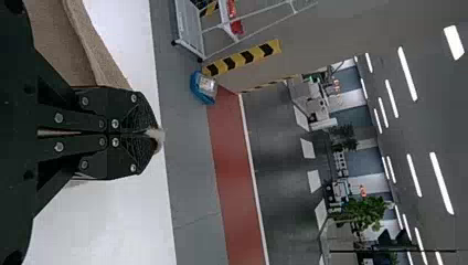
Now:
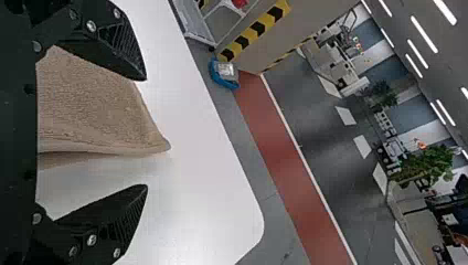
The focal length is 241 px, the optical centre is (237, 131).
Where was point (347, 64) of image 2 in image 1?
[322, 101]
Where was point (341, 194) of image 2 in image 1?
[279, 223]
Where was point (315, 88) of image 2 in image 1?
[287, 117]
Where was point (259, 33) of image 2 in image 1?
[247, 61]
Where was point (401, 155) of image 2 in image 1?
[344, 197]
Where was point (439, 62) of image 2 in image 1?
[397, 126]
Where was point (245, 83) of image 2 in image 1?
[222, 100]
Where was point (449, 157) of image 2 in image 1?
[382, 210]
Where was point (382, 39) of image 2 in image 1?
[359, 88]
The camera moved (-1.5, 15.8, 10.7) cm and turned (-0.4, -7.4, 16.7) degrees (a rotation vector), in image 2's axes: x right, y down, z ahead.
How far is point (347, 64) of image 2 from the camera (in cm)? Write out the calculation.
Match in image 1: (322, 101)
Lens distortion: small
With the camera's turn undone = (322, 101) rotated by (0.4, 7.4, -16.7) degrees = (345, 69)
Parallax in y = 69 − 64 = 5 px, too small to triangulate
Estimated depth ≈ 798.7 cm
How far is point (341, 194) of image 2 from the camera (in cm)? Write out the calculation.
Match in image 1: (279, 223)
Lens distortion: small
With the camera's turn undone = (279, 223) rotated by (0.4, 7.4, -16.7) degrees = (337, 203)
Parallax in y = 203 − 194 = 9 px, too small to triangulate
Estimated depth ≈ 336.6 cm
